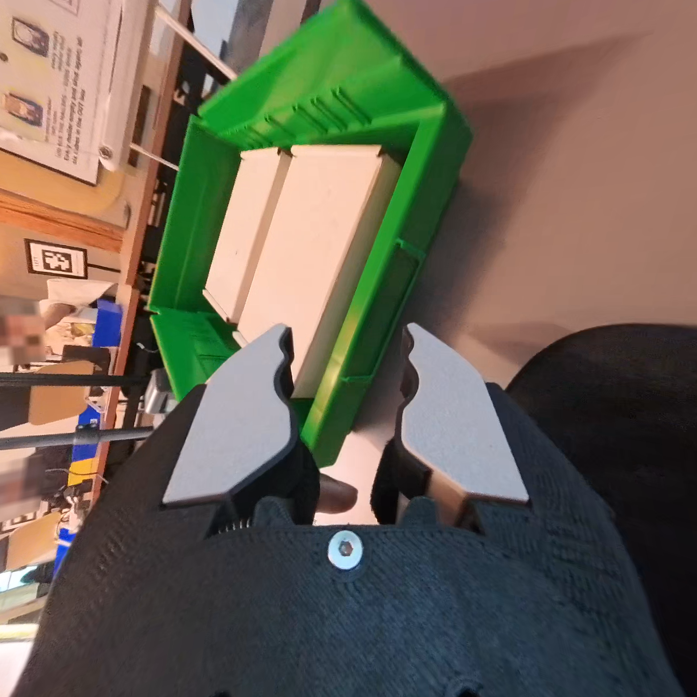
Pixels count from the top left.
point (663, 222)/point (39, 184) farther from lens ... point (39, 184)
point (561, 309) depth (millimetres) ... 132
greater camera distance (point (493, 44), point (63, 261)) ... point (63, 261)
